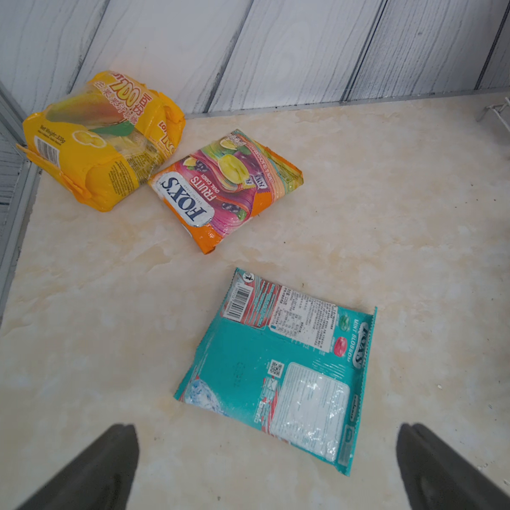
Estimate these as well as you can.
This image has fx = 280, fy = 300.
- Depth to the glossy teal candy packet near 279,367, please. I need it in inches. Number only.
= 10.2
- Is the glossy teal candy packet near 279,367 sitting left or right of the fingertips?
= right
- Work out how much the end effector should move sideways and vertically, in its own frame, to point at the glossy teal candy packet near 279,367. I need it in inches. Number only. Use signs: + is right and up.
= 0.7, -4.1
